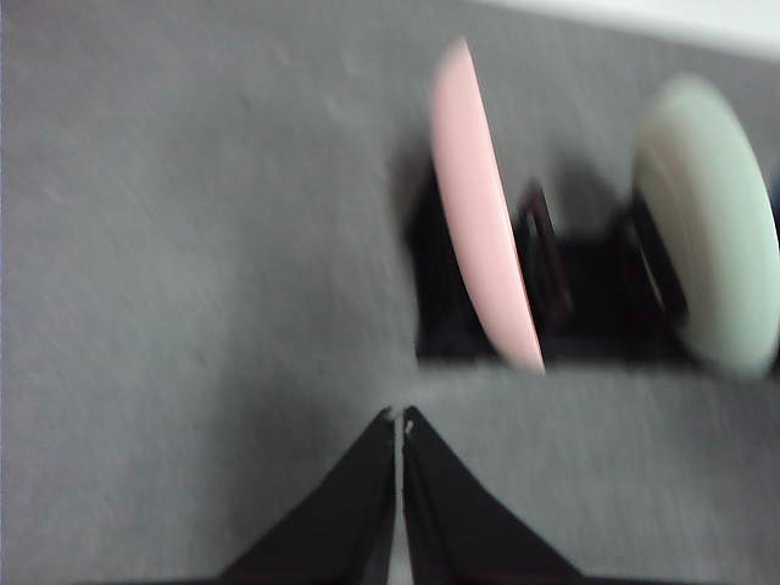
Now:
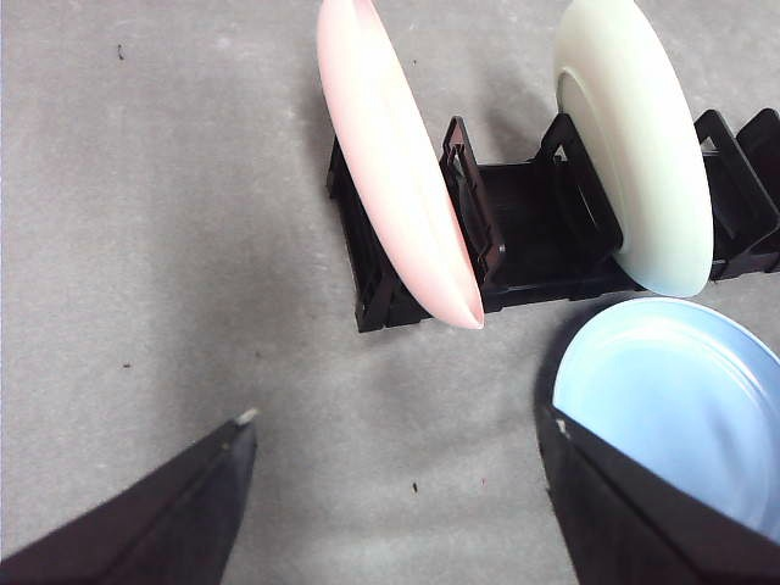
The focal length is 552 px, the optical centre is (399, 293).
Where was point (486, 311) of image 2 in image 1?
[544, 359]
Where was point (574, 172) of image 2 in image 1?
[640, 241]
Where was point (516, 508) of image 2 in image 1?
hidden
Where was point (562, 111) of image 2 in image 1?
[632, 185]
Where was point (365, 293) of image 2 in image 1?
[427, 323]
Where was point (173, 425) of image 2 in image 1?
[234, 418]
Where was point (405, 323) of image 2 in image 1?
[463, 360]
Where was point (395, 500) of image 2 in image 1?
hidden
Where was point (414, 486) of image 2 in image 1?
hidden
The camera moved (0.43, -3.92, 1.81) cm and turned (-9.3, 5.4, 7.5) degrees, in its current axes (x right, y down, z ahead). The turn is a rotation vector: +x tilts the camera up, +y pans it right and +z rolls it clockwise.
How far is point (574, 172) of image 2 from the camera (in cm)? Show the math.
Match in image 1: (640, 241)
Lens distortion: small
Corrected for the turn = (640, 241) rotated by (9.3, -5.4, -7.5) degrees = (573, 124)
Parallax in y = 124 - 172 = -48 px
Pixels from centre = 124 - 293 = -169 px
Depth = (focal length · move down - pixels from centre · move ahead) / parallax = (552 · (-3.92) - (-169) · 1.81) / (-48) = (-2163.84 - (-305.89)) / (-48) = -1857.95 / (-48) = 38.7 cm
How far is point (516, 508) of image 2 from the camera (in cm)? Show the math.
Match in image 1: hidden, so can't triangulate
Estimated depth ≈ 33.7 cm
